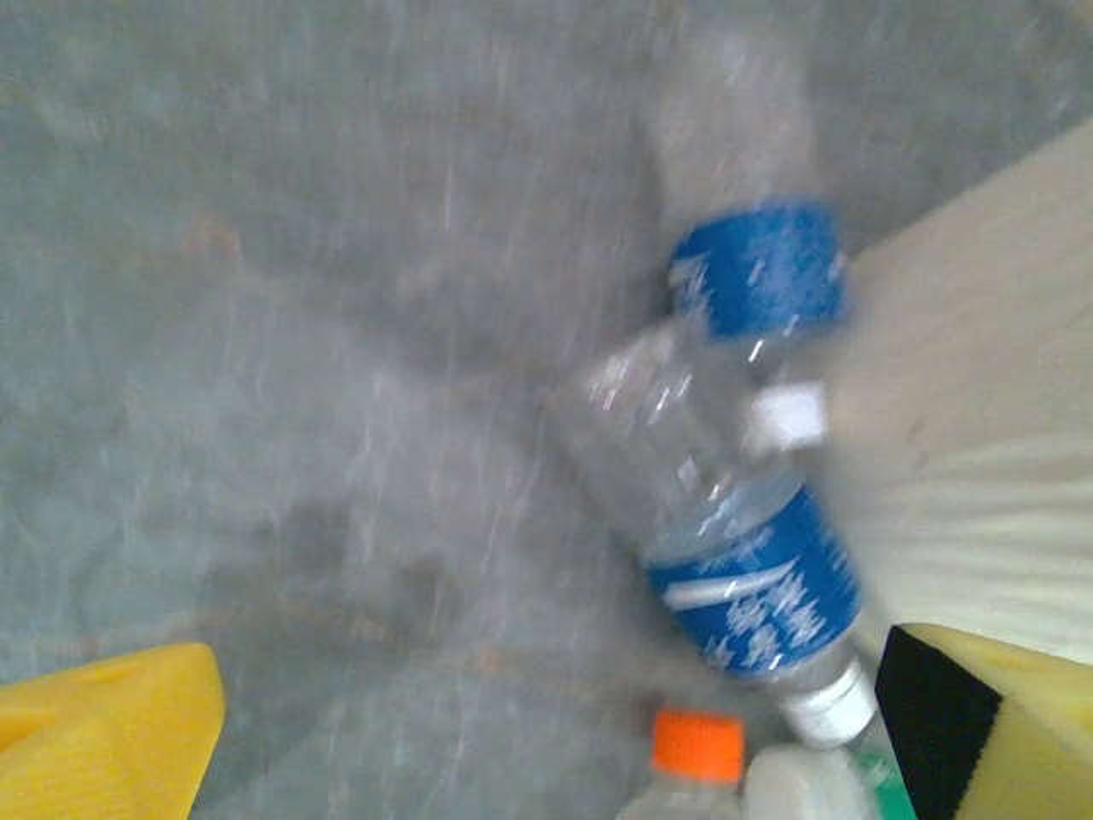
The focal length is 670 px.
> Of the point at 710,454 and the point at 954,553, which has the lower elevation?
the point at 710,454
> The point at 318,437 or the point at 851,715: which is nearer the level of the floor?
the point at 318,437
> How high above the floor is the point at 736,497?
5.5 centimeters
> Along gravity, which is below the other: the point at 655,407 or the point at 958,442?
the point at 655,407
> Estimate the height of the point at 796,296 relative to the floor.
6.1 centimeters
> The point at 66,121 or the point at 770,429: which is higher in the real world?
the point at 770,429
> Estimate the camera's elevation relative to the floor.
24.8 centimeters
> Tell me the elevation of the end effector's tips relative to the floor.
15.5 centimeters
